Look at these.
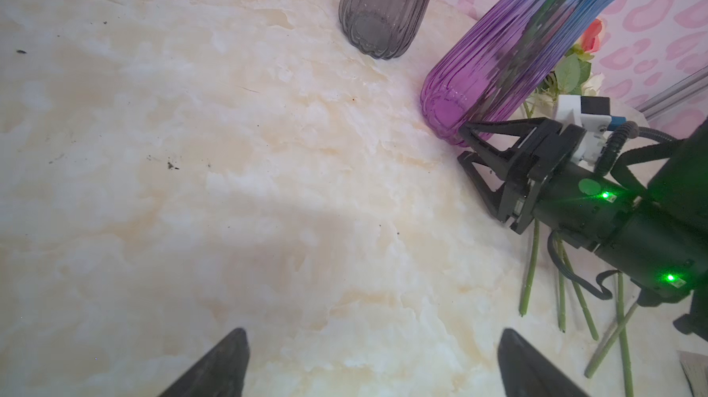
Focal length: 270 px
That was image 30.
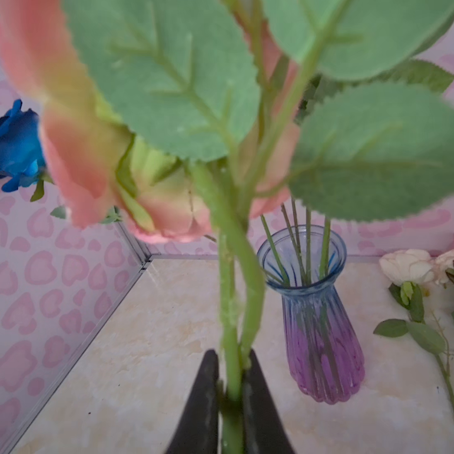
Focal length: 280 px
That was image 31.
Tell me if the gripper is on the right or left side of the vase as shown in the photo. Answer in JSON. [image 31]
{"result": "left"}
